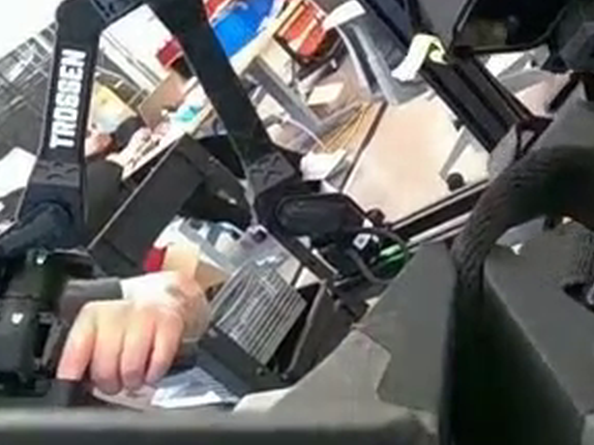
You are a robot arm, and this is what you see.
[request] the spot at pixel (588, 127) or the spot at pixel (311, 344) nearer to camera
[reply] The spot at pixel (588, 127).
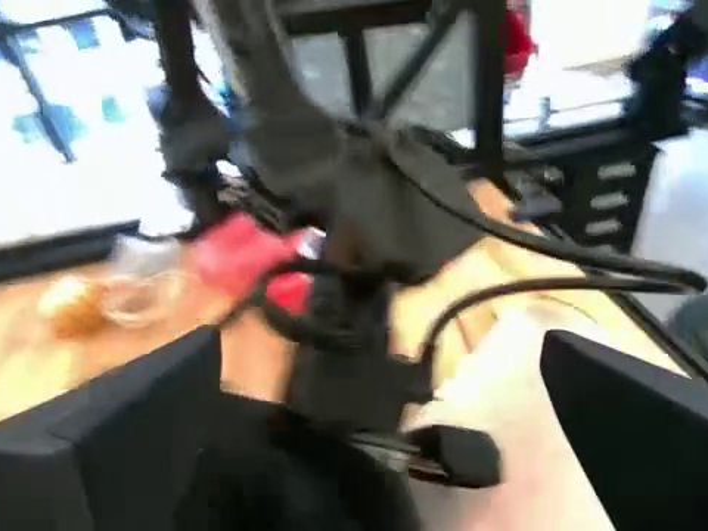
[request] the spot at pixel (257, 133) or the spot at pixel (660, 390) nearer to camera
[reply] The spot at pixel (660, 390).
